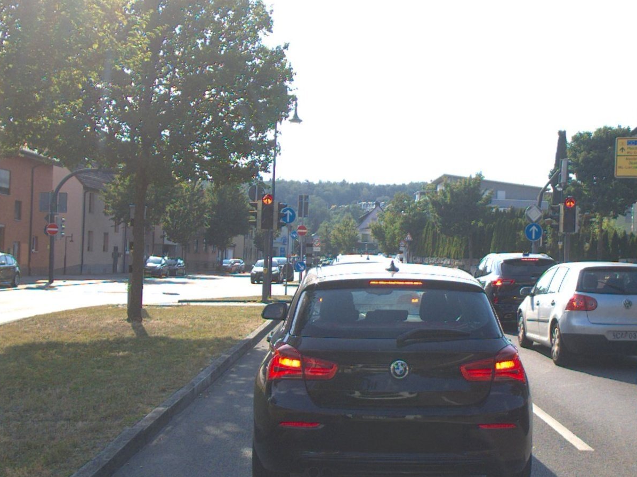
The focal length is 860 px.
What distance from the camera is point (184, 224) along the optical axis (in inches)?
3025

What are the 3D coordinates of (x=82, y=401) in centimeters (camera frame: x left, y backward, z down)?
(217, -800, 143)

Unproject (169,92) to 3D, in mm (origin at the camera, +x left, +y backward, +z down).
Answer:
(3091, -18065, -2875)

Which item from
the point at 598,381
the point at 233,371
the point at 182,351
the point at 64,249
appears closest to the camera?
the point at 598,381

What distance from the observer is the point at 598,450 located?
6.80 m

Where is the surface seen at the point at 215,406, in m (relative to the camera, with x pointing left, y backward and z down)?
(1.04, -8.71, 1.62)

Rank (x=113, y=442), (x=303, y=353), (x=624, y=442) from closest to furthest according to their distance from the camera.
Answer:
(x=303, y=353) < (x=113, y=442) < (x=624, y=442)

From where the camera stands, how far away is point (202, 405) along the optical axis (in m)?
8.72

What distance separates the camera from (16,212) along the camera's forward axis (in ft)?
168

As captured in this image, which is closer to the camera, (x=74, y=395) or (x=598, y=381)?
(x=74, y=395)

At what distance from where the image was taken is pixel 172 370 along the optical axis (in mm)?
10268

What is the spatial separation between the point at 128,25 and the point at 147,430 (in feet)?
11.8

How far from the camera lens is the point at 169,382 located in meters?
9.27

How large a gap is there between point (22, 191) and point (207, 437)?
4780 cm

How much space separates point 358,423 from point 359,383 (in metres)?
0.23

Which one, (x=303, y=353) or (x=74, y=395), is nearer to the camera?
(x=303, y=353)

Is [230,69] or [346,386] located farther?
[230,69]

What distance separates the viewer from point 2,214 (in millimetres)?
49353

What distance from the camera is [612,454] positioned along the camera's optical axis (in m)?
6.61

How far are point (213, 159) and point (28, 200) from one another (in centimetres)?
3966

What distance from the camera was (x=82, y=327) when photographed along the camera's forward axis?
16.6 metres

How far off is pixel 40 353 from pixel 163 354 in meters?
1.76

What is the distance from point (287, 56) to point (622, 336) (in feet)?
28.4
